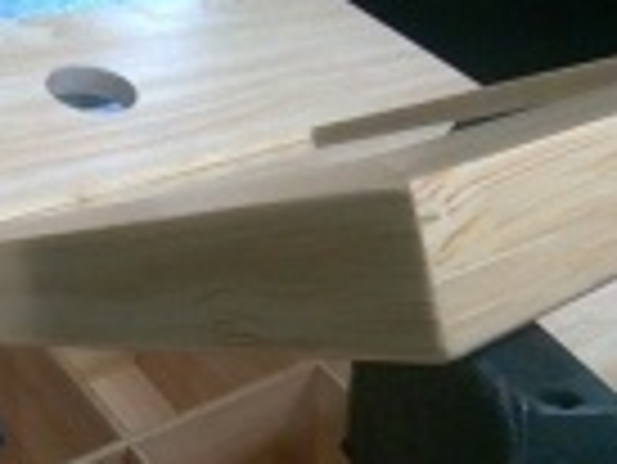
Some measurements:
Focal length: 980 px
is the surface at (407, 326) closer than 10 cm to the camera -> yes
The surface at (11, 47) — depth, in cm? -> 53.3 cm
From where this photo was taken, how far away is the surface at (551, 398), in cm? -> 8.0 cm
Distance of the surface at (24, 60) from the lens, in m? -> 0.525 m
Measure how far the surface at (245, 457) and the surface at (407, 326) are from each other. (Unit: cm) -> 22.5 cm
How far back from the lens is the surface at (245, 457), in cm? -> 29.7 cm
